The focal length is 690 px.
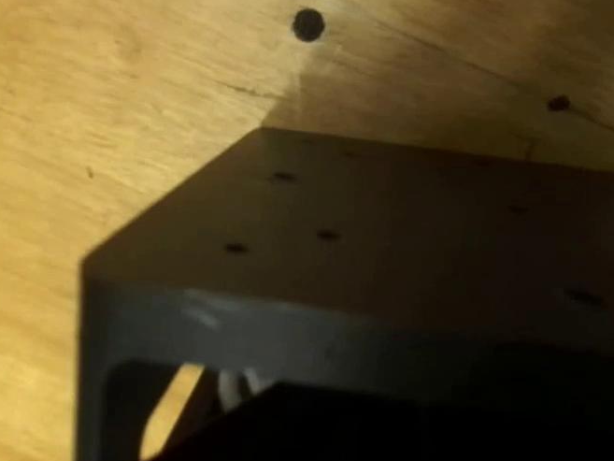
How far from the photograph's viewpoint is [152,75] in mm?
212

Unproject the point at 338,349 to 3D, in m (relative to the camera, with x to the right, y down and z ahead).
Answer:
(0.004, 0.014, 0.082)

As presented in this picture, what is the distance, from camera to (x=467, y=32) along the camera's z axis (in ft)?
0.654

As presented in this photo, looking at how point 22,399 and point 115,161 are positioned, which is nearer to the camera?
point 115,161

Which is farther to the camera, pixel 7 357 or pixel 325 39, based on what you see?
pixel 7 357

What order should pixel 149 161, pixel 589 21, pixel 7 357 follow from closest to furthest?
pixel 589 21
pixel 149 161
pixel 7 357

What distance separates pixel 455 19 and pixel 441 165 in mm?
47

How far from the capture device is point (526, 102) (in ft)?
0.666

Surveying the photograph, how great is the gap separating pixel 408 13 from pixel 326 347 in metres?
0.143

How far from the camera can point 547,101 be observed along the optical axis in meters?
0.202

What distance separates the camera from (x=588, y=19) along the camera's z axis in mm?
195

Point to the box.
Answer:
[391, 266]

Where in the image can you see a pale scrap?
(231, 389)

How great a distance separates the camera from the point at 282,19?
204 mm

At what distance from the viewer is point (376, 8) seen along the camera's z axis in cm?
20.0

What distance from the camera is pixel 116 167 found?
221 mm

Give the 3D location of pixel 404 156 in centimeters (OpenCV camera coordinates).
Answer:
(2.7, -2.1, 19.3)

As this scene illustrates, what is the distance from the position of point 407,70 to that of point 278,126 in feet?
0.140

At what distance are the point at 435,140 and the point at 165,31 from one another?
0.088 m
